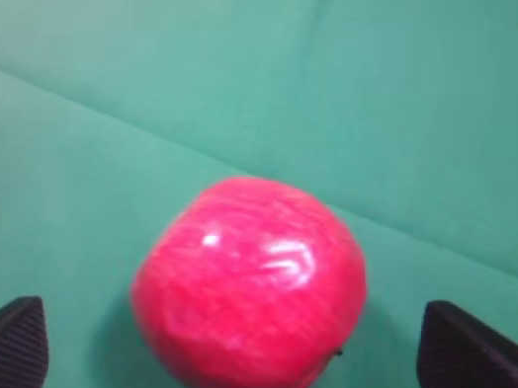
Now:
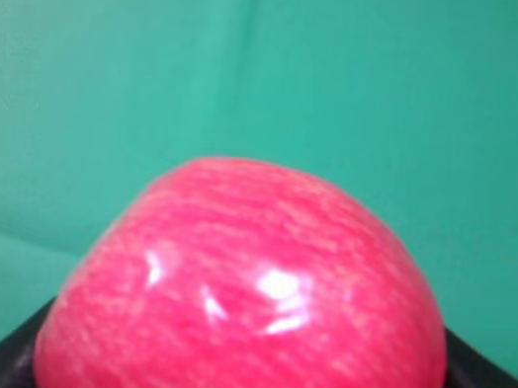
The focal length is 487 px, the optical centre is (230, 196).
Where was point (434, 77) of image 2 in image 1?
[472, 26]
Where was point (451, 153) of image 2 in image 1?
[478, 88]
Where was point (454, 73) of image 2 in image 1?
[488, 25]
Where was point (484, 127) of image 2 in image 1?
[507, 71]
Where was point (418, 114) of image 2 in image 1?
[456, 53]
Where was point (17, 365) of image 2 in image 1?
on the gripper
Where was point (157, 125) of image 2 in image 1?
[244, 36]
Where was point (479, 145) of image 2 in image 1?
[501, 84]
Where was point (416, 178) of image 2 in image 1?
[448, 104]
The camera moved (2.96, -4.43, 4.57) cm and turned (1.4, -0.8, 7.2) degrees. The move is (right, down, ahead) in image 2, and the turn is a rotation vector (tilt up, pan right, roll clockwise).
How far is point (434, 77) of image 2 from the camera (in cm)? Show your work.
In image 1: (472, 26)
Lens distortion: small
Without the rotation = (472, 26) rotated by (-1.4, 0.8, -7.2) degrees = (456, 9)
Disparity in y = 9 − 77 = -68 px
Pixels from centre = 9 − 196 = -187 px
Depth = (focal length × move down − pixels from centre × move ahead) ÷ disparity = (487 × (-4.43) − (-187) × 4.57) ÷ (-68) = (-2157.41 − (-854.59)) ÷ (-68) = -1302.82 ÷ (-68) = 19.2 cm
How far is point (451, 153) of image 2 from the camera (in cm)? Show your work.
In image 1: (478, 88)
Lens distortion: small
Without the rotation = (478, 88) rotated by (-1.4, 0.8, -7.2) degrees = (470, 69)
Disparity in y = 69 − 153 = -84 px
Pixels from centre = 69 − 196 = -127 px
Depth = (focal length × move down − pixels from centre × move ahead) ÷ disparity = (487 × (-4.43) − (-127) × 4.57) ÷ (-84) = (-2157.41 − (-580.39)) ÷ (-84) = -1577.02 ÷ (-84) = 18.8 cm
